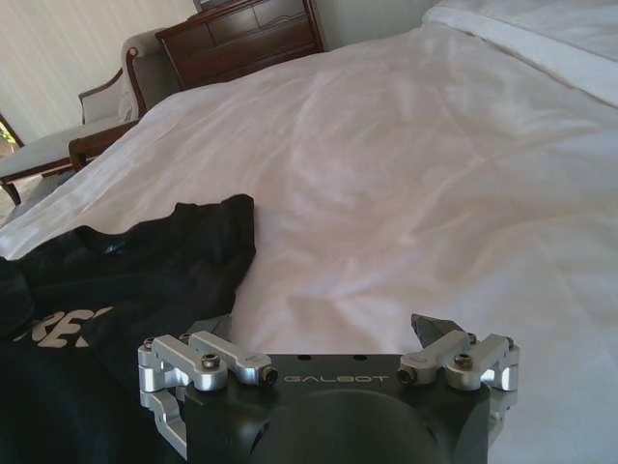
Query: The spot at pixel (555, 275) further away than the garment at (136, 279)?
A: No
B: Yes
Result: A: No
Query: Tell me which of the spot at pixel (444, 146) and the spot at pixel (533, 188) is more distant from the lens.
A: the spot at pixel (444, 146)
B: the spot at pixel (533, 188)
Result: A: the spot at pixel (444, 146)
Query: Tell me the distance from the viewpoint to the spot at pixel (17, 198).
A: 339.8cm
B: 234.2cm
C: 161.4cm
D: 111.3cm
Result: A: 339.8cm
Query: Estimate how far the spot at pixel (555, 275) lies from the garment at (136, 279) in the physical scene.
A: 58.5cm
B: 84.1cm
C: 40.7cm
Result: C: 40.7cm
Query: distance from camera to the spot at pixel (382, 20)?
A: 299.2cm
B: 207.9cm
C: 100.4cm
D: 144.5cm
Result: A: 299.2cm
